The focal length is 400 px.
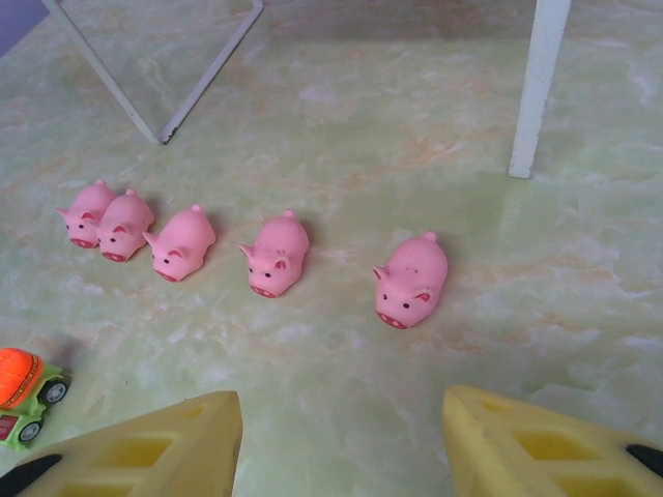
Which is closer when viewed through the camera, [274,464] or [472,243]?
[274,464]

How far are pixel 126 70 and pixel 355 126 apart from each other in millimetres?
287

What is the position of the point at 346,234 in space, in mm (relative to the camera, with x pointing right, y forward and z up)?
(7, 250, 9)

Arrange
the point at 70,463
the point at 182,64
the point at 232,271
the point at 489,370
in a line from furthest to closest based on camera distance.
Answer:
1. the point at 182,64
2. the point at 232,271
3. the point at 489,370
4. the point at 70,463

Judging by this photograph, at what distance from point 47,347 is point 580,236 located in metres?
0.329

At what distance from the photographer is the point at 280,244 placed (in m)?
0.226

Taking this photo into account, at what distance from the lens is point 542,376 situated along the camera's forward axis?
18.3 cm

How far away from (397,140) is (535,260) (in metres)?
0.123

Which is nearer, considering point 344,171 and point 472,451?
point 472,451

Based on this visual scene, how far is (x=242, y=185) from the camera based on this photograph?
11.55 inches

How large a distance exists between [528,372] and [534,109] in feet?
0.411

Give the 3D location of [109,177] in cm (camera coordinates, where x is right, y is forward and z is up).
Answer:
(-18.9, 33.6, 6.0)

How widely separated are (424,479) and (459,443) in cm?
11.5

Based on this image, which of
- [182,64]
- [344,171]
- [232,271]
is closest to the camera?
[232,271]

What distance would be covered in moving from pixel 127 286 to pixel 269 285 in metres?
0.113

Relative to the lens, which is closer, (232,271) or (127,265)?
(232,271)

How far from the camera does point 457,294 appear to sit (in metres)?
0.213

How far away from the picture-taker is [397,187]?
10.18 inches

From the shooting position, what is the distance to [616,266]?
0.200 meters

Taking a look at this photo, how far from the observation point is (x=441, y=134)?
0.273 meters

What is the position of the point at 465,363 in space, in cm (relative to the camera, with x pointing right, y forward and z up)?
(6.3, 19.4, -5.5)

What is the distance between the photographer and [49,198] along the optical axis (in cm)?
34.2

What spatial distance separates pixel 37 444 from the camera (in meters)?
0.226
